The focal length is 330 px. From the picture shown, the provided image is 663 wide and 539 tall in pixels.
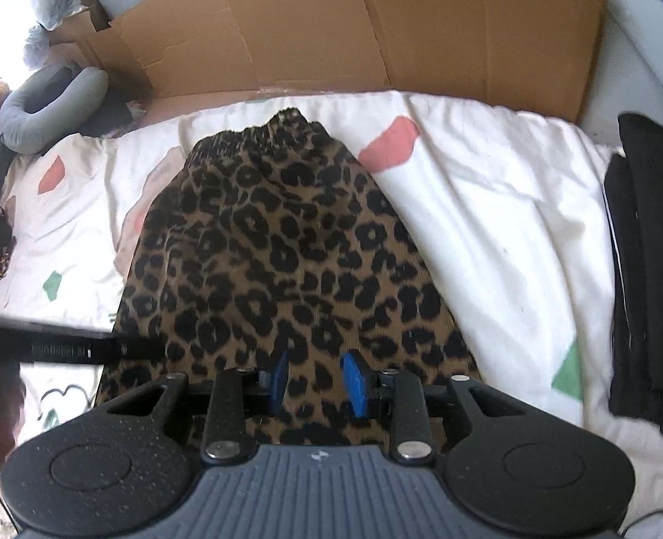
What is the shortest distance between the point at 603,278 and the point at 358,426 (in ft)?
0.649

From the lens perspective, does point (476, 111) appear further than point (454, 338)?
Yes

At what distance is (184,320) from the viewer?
19.4cm

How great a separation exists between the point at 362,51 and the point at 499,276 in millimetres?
311

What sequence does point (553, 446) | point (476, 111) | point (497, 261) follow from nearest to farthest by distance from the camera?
point (553, 446), point (497, 261), point (476, 111)

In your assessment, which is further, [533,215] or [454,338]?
[533,215]

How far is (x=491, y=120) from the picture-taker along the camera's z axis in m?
0.265

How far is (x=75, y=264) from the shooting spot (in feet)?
0.947

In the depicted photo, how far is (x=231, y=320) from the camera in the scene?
190mm

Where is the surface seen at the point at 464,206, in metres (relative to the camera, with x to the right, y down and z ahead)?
(0.102, -0.049, 0.233)

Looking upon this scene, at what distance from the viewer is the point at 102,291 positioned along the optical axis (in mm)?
262

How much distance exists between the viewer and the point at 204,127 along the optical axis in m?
0.354

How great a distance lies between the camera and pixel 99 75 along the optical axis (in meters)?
0.416

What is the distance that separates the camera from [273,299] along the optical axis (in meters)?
0.195

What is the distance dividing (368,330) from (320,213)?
84 mm

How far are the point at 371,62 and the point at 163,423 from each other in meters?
0.417

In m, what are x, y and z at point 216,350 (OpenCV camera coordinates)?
(-0.070, 0.049, 0.185)

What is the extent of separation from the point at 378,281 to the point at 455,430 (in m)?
0.125

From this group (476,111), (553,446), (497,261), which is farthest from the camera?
(476,111)

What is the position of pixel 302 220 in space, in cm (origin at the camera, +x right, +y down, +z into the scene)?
(-1.9, -3.2, 21.3)

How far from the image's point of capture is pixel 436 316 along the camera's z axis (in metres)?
0.175

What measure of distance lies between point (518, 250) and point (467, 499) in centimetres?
20.4

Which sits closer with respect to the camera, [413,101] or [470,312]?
[470,312]
